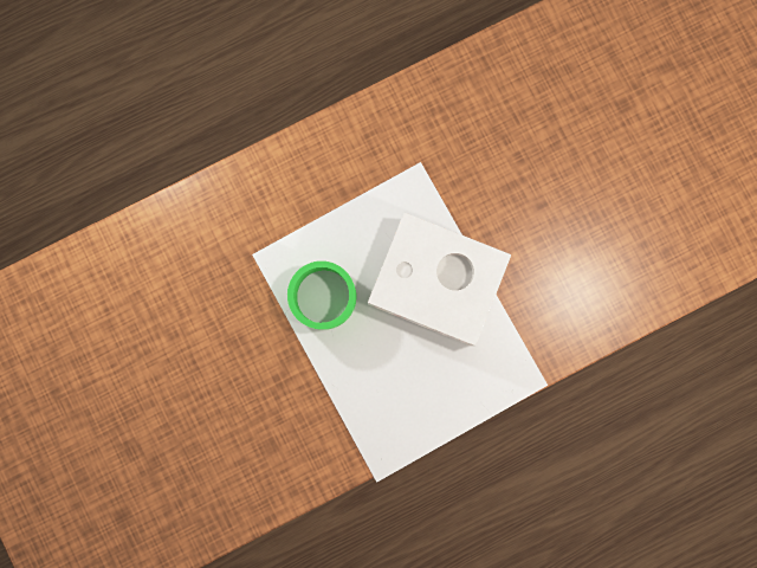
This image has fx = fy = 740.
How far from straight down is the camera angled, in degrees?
5 degrees
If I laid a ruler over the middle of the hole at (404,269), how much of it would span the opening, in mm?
23 millimetres
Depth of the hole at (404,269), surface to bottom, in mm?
4 millimetres
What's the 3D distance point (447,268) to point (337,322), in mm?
169 millimetres
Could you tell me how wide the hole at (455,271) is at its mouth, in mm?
51 millimetres
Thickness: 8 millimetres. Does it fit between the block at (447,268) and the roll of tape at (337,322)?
Yes
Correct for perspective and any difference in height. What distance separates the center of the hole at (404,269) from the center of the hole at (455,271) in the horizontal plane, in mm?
69 millimetres
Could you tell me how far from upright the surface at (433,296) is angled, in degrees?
90 degrees
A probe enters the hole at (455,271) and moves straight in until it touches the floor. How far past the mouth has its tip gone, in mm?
20 millimetres
